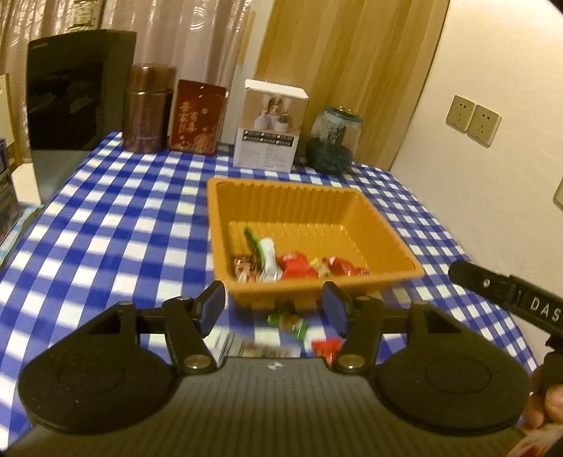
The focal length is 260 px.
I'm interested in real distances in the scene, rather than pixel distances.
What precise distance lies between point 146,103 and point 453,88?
0.79 meters

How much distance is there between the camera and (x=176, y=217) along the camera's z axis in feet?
1.27

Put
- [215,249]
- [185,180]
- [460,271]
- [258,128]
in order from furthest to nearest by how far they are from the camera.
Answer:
[258,128], [185,180], [215,249], [460,271]

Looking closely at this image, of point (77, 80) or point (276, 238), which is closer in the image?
point (276, 238)

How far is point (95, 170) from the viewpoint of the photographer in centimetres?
42.2

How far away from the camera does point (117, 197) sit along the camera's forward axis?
38.2 centimetres

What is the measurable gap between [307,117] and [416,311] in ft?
2.18

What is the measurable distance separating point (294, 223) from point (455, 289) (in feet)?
1.11

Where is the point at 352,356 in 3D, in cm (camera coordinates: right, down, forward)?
(2.1, 3.6, 6.2)

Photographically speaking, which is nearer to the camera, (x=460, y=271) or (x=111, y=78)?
(x=460, y=271)

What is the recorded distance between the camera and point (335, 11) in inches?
19.32

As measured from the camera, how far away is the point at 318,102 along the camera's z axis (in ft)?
2.13

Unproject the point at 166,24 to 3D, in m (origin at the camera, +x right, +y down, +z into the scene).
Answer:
(-0.582, -1.064, 1.026)

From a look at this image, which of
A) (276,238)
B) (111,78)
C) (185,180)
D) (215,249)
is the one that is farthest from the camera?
(111,78)

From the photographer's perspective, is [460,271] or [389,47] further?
[389,47]

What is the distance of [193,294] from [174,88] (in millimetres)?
446

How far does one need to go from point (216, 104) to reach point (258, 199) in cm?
25.5

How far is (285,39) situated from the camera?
529mm

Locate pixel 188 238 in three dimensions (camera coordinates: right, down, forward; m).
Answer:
(-0.121, 0.023, 0.359)

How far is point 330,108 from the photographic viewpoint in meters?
0.59

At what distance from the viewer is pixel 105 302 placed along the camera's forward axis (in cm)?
23.6

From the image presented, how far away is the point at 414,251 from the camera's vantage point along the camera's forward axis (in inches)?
18.60

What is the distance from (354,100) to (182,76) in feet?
3.45
